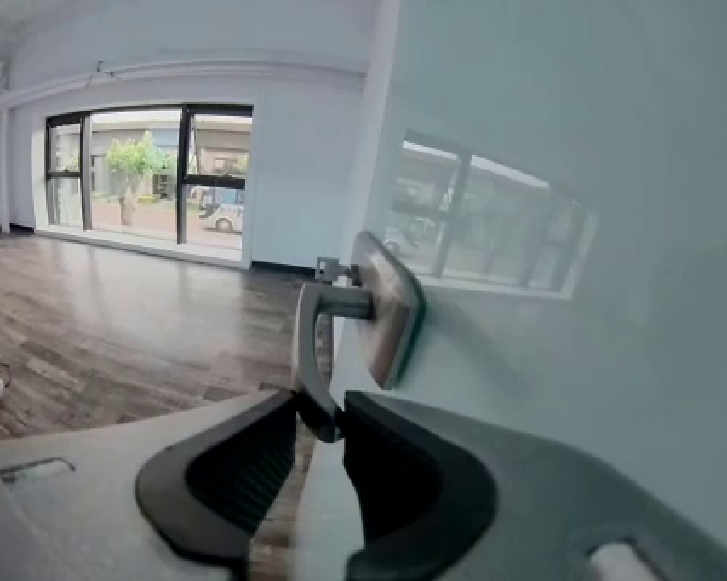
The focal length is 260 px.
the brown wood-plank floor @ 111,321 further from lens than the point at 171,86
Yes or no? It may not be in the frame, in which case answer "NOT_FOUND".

No

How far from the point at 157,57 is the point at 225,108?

Around 0.95m, point to point.

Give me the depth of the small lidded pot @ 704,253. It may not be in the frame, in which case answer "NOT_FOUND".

NOT_FOUND

